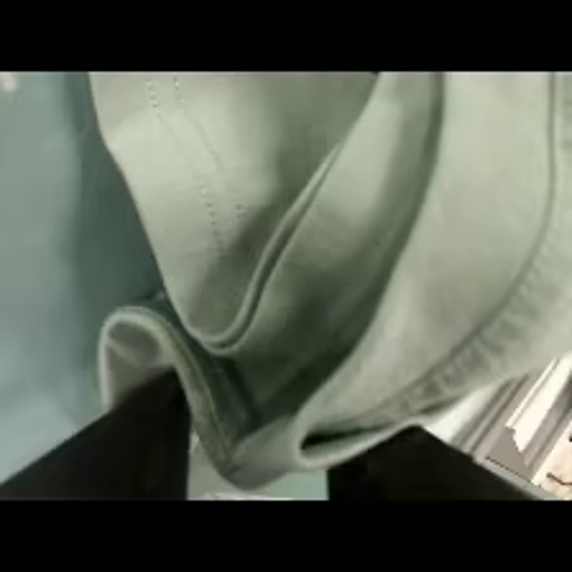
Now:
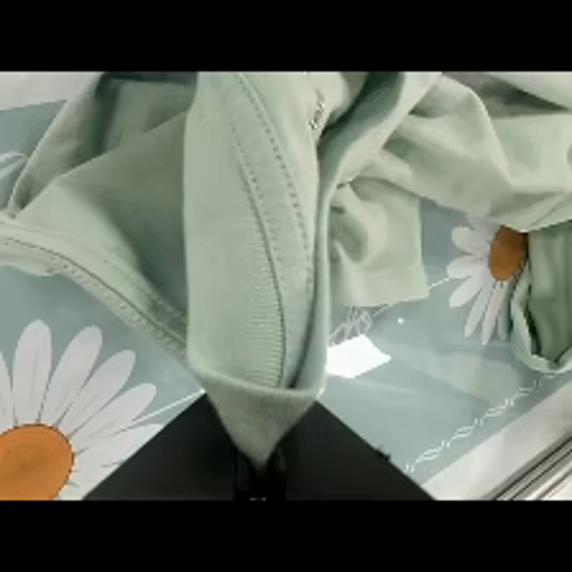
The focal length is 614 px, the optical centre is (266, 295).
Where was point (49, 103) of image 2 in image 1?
out of view
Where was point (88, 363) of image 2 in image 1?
out of view
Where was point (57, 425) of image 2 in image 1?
out of view
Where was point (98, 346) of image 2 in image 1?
out of view
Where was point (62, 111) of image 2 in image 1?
out of view
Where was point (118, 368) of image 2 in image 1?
out of view
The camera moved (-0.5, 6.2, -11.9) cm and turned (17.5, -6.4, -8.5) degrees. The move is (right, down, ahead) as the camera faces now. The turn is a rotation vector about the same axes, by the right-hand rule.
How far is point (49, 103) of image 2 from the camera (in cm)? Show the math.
Same point in image 1: out of view, so can't triangulate
Depth: about 22.2 cm
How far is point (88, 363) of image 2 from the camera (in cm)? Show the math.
Same point in image 1: out of view, so can't triangulate
Depth: about 25.1 cm
